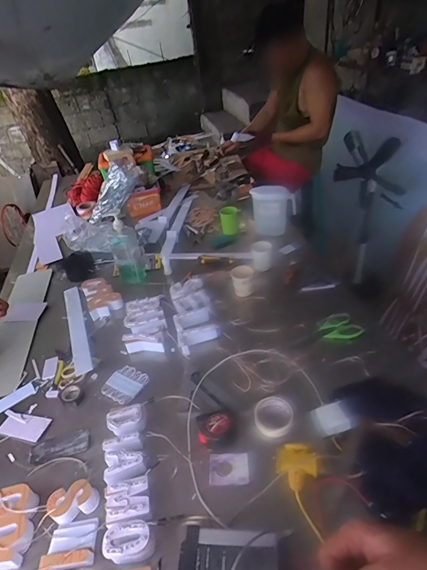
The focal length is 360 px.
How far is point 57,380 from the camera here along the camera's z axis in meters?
1.010

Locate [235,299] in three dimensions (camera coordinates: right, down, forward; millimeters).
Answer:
(74, 48, 1217)

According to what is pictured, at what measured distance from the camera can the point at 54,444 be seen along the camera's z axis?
2.818ft

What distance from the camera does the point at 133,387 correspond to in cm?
95.2

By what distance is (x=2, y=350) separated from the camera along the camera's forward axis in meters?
1.143

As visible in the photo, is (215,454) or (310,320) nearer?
(215,454)

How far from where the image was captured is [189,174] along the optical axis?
2271mm

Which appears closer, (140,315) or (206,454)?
(206,454)

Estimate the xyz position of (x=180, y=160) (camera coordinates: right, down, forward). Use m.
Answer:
(-0.222, -0.839, 2.412)

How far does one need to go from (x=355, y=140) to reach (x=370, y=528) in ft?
5.767

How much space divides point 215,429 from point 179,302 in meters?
0.453

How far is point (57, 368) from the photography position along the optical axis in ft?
3.434

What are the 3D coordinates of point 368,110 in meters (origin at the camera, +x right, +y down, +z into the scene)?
(0.892, -1.001, 2.050)

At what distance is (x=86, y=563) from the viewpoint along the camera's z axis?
65.2 cm

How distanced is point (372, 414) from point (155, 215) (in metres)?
1.278

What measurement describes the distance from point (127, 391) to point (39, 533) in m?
0.337

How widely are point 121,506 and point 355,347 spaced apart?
70.3 centimetres

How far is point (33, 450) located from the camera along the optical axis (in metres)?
0.854

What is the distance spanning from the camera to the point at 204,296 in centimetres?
116.4

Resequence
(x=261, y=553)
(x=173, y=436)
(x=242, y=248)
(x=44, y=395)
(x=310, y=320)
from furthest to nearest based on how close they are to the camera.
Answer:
(x=242, y=248) → (x=310, y=320) → (x=44, y=395) → (x=173, y=436) → (x=261, y=553)

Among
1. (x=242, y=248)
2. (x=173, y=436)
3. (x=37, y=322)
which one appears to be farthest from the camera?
(x=242, y=248)

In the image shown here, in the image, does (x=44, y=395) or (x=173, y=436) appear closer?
(x=173, y=436)

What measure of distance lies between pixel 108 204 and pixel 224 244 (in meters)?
0.600
